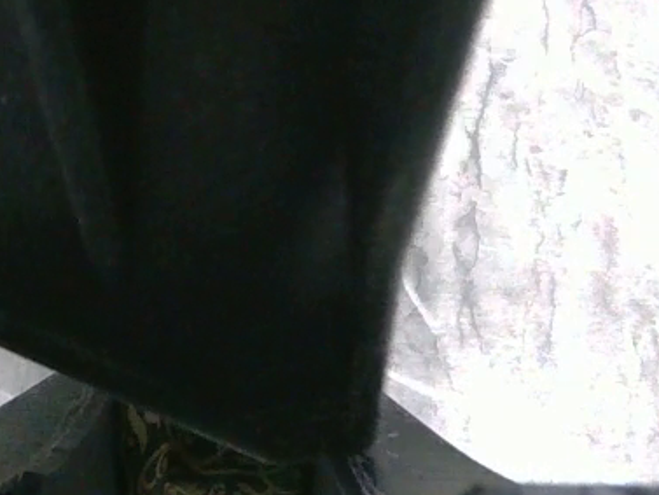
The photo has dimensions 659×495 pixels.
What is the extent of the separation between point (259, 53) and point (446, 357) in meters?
0.12

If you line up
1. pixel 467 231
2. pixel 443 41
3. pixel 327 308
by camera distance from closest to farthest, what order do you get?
pixel 443 41, pixel 327 308, pixel 467 231

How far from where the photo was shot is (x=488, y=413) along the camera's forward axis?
16.2 cm

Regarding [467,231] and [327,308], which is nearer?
[327,308]

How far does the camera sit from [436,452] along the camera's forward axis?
0.08 meters

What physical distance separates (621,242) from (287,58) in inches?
5.29

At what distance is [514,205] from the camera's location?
165 mm

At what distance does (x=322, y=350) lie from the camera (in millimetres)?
69

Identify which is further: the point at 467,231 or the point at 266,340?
the point at 467,231

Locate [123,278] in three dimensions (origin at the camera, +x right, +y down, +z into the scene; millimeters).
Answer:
(-17, 3, 59)

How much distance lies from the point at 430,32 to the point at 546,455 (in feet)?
0.45

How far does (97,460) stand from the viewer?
0.269 feet

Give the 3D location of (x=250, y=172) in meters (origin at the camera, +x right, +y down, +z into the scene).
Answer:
(-0.006, -0.006, 0.055)

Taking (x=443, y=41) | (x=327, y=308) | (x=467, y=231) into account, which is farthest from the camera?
(x=467, y=231)

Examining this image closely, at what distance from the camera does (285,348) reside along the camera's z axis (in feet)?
0.22

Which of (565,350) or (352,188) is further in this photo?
(565,350)

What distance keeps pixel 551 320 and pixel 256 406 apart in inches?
4.21

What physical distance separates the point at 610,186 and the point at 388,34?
0.443 ft

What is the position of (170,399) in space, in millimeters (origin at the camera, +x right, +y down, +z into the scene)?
(-15, 14, 69)

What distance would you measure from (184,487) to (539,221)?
0.10 m

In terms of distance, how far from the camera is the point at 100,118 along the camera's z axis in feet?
0.16

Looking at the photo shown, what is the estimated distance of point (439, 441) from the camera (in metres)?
0.09

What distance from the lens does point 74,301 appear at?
2.34 inches
